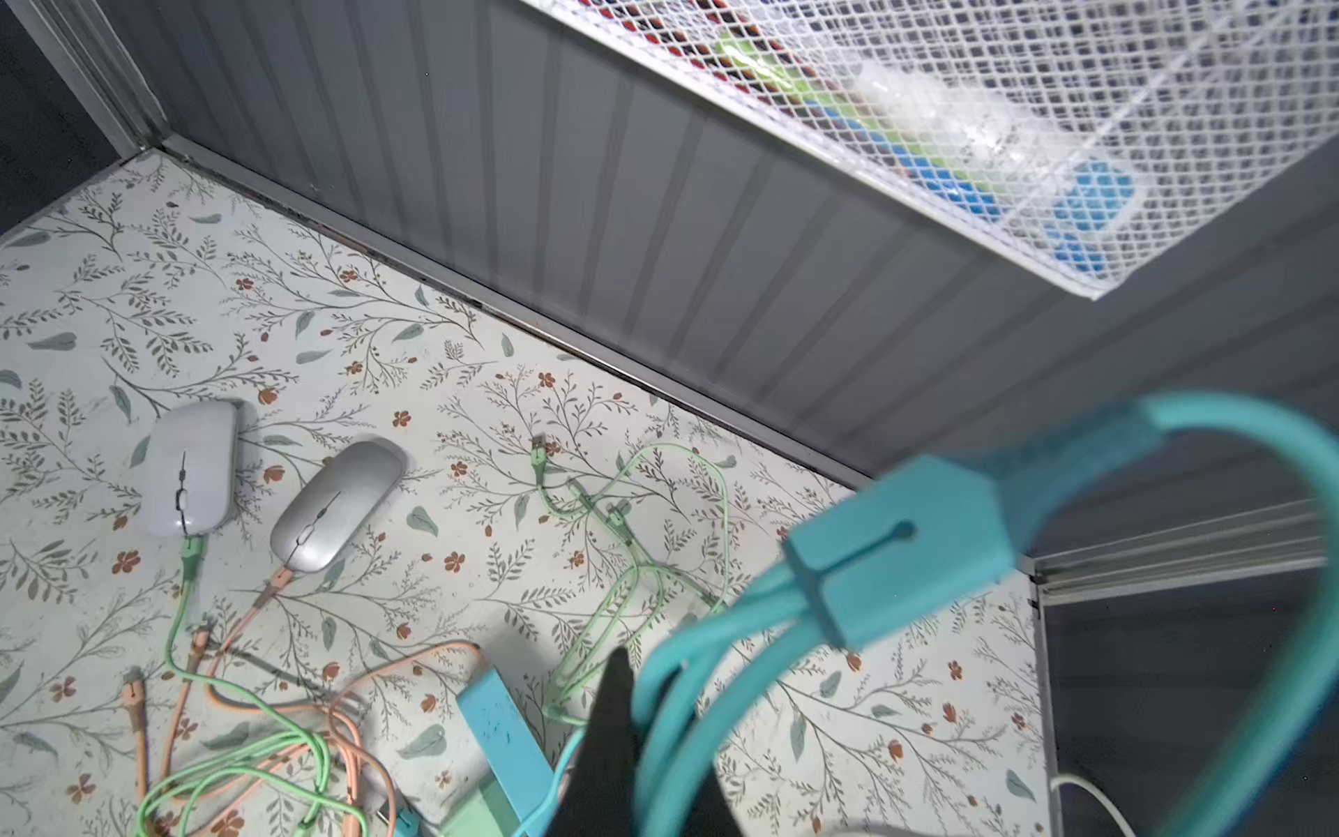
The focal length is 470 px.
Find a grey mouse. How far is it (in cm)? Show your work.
Pixel: (323, 518)
Opposite edges: (311, 480), (361, 523)
Size in the image = sqrt((361 - 311)^2 + (523 - 480)^2) = 66 px
Physical size ≈ 5.5 cm
Depth = focal length * physical size / size in the image = 470 * 5.5 / 66 = 39.2 cm
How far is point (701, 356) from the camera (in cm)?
52.2
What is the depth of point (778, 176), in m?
0.342
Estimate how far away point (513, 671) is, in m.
0.390
